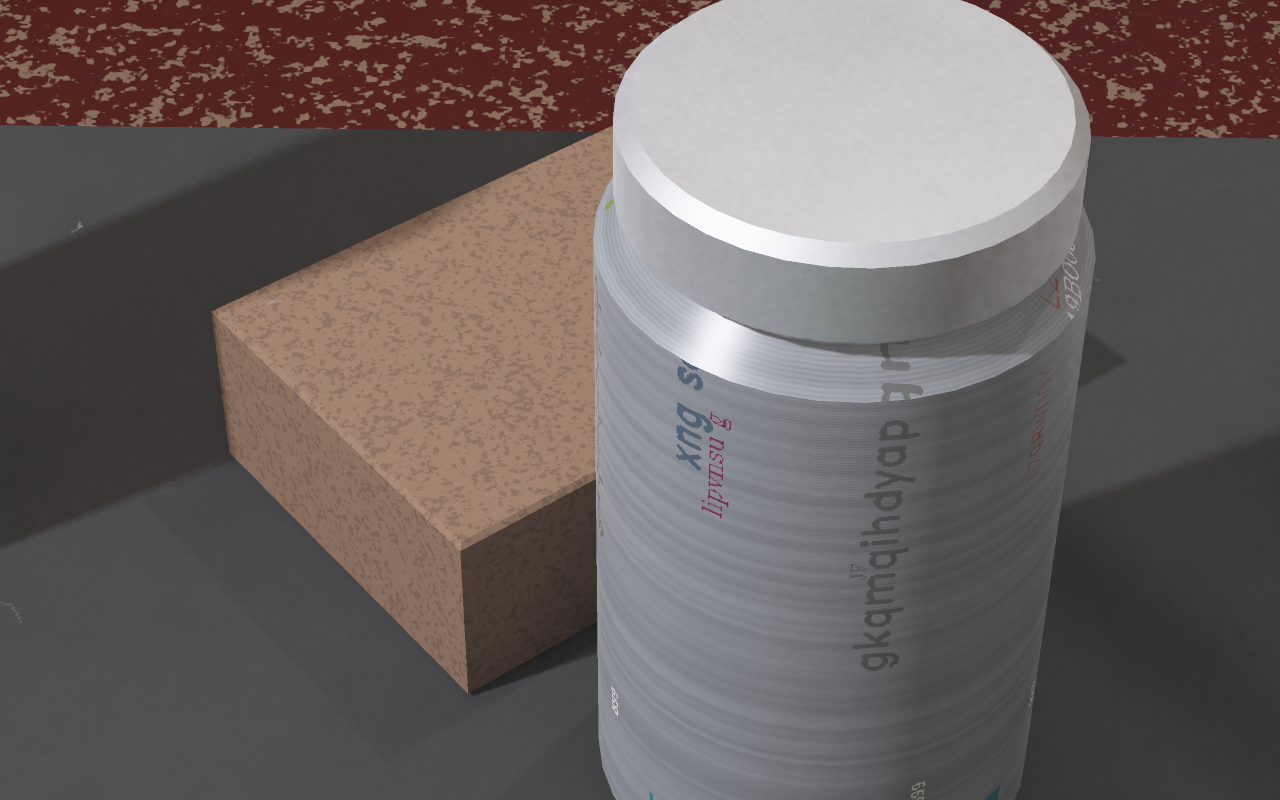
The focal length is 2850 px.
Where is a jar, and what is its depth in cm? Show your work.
Location: (833, 399)
Endpoints: (595, 400), (1075, 400)
Size in pixels = 1075 - 595 = 480 px
Real size ~ 6.0 cm
Distance = focal length * real size / size in pixels = 2850 * 6.0 / 480 = 35.6 cm
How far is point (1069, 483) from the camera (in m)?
0.462
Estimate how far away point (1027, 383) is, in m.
0.337
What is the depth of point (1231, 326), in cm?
49.1
